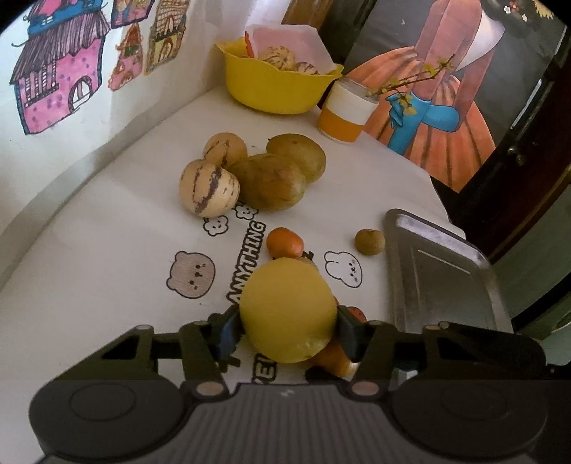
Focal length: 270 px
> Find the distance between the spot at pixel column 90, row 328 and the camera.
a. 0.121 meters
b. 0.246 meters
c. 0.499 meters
a.
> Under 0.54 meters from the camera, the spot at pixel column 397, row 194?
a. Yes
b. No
a.
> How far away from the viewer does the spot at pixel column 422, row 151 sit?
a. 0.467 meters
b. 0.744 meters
b.
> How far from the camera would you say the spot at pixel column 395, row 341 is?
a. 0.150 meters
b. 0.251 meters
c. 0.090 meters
c.
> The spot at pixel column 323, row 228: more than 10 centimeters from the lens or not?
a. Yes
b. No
a.
